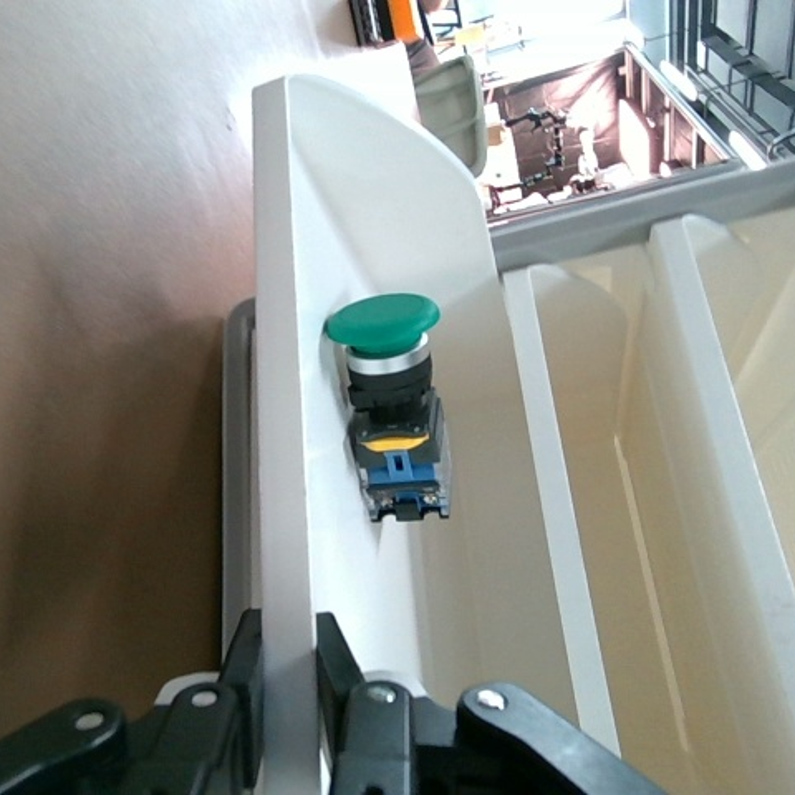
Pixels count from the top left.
(1) Estimate the green button's real width, not how big it looks in the image. Use inches. Just the number.
Solution: 1.5
